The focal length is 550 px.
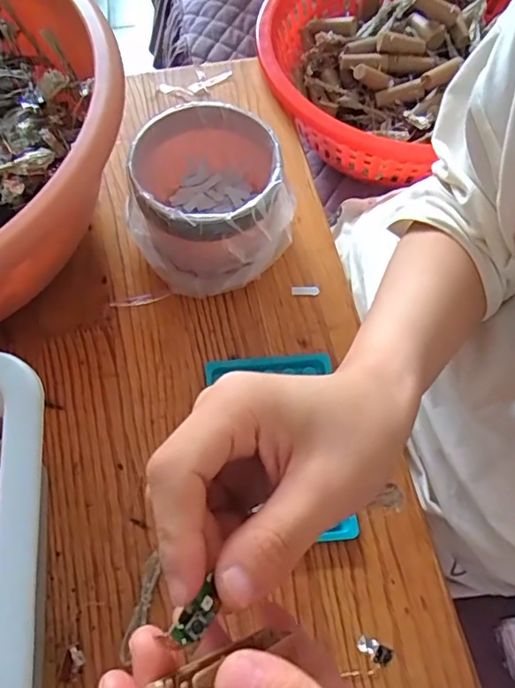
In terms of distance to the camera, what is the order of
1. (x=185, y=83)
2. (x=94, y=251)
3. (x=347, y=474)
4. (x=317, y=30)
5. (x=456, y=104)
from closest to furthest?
(x=347, y=474) → (x=456, y=104) → (x=94, y=251) → (x=185, y=83) → (x=317, y=30)

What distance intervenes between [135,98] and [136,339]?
0.268 metres

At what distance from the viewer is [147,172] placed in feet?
1.491

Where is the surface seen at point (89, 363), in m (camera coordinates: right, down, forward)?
(-0.131, 0.014, 0.423)

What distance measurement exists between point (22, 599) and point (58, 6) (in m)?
0.397

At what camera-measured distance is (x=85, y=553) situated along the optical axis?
1.217ft

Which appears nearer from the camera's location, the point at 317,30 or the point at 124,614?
the point at 124,614

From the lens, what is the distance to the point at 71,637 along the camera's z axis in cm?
34.5

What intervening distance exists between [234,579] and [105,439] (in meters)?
0.256

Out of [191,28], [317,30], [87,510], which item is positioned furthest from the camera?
[191,28]

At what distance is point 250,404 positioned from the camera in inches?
7.22

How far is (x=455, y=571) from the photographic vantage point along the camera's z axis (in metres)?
0.414

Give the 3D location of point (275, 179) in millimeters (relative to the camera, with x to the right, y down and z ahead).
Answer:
(13, -122, 399)

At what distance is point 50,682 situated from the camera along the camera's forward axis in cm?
34.1

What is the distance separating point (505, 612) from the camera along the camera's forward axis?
0.449 meters

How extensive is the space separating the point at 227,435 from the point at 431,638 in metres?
0.265

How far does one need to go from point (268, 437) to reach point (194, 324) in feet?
0.863

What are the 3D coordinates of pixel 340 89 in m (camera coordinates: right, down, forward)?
(0.093, -0.285, 0.596)

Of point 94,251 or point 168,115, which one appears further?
point 94,251

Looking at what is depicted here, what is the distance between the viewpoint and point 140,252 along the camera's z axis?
1.495 ft

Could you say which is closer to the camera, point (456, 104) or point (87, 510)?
point (456, 104)

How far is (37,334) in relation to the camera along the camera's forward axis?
0.426m

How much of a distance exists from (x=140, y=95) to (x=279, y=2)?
0.639 feet
